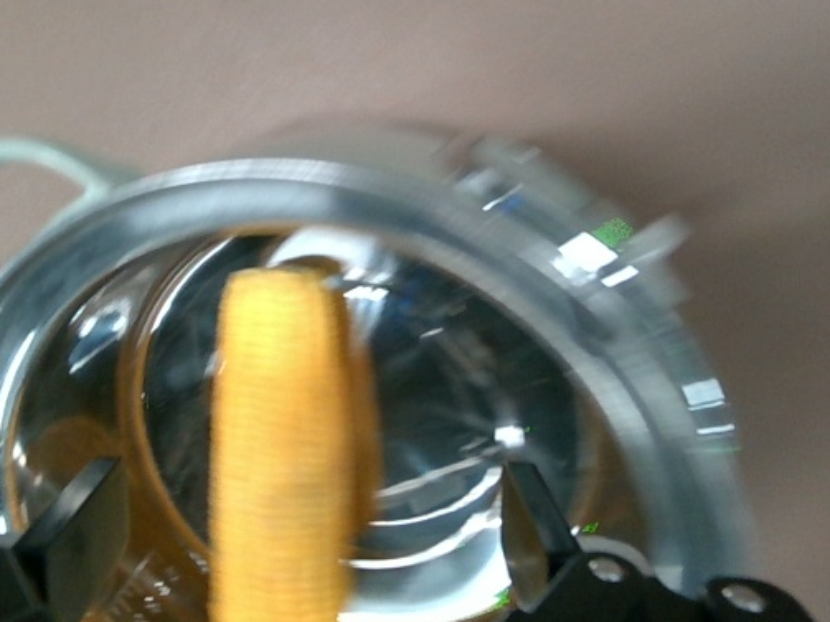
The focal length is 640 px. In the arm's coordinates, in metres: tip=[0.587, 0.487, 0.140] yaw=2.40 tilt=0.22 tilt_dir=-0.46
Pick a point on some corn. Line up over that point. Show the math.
Corn: at (284, 459)
Going straight down, the gripper lands at: (328, 461)
Gap right in the image ~ -0.011 m
Gap up in the image ~ 0.002 m
Image right, in the arm's axes = (cos(yaw), sin(yaw)) = (cos(2.40), sin(2.40)) = (-0.737, 0.675)
Image up, in the arm's axes = (-sin(yaw), cos(yaw)) = (-0.675, -0.737)
Move = gap right * image right + gap up * image up = -0.011 * (-0.737, 0.675) + 0.002 * (-0.675, -0.737) = (0.007, -0.009) m
Target = tip + move = (0.587, 0.487) + (0.007, -0.009) = (0.594, 0.478) m
Distance to move = sqrt(0.007**2 + (-0.009)**2) = 0.011 m
Lined up to begin with (within 0.02 m)? 0.011 < 0.02, so yes
